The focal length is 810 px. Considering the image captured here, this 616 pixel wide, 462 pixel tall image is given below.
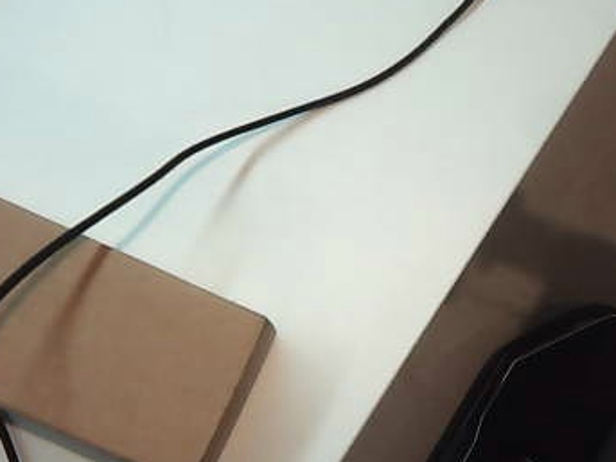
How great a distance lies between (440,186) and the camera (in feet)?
1.246

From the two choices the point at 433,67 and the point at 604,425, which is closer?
the point at 433,67

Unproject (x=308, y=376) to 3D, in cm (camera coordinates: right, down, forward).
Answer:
(0.0, 6.4, 35.9)

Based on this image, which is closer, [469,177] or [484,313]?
[469,177]

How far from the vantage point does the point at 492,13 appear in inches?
15.75

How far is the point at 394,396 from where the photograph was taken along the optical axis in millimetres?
1100

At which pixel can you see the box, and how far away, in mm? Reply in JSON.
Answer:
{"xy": [112, 329], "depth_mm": 297}

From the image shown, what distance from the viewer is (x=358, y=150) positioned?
1.253ft

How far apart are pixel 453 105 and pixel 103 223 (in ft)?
0.565

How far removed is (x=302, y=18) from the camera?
39.5 centimetres

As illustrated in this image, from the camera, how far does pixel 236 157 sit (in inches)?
14.92

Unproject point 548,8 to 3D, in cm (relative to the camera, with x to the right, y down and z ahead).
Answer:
(11.9, -11.0, 40.2)

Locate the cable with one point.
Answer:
[349, 92]

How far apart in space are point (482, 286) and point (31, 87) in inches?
33.74

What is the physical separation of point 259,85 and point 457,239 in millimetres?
118

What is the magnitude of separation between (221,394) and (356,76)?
17.3 centimetres

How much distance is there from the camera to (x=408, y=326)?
1.195ft

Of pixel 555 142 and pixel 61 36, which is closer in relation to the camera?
pixel 61 36

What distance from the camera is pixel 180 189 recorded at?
37.4cm
